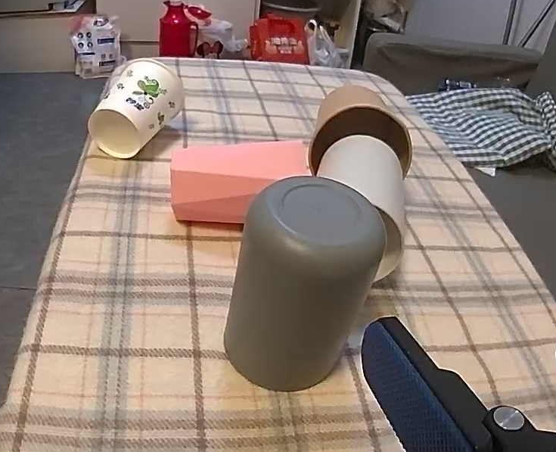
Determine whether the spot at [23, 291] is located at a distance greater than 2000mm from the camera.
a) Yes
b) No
b
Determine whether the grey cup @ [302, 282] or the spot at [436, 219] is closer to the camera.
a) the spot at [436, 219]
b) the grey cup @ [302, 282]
b
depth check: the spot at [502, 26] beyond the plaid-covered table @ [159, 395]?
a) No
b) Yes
b
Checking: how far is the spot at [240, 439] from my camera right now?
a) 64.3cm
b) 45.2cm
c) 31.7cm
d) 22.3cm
d
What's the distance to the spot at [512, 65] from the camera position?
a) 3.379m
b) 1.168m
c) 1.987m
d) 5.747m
b
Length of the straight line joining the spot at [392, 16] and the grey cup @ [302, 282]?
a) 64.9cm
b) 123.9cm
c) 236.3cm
c
